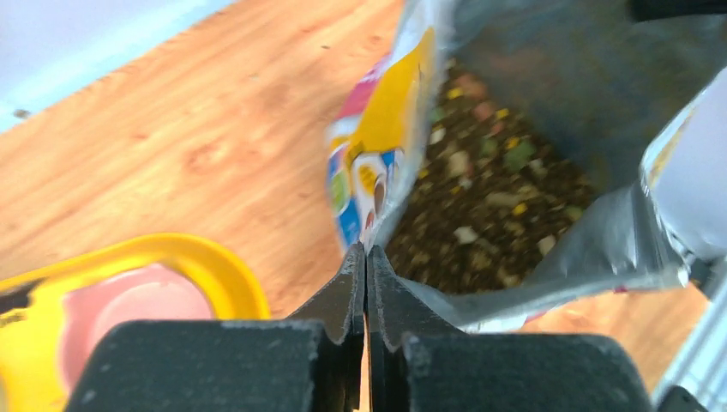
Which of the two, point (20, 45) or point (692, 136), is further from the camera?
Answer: point (692, 136)
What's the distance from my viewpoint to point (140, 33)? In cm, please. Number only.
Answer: 44.6
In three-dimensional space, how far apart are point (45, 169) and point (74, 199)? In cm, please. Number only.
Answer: 4.7
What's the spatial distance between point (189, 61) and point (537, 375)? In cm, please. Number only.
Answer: 51.9
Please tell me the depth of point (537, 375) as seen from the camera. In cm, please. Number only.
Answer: 3.2
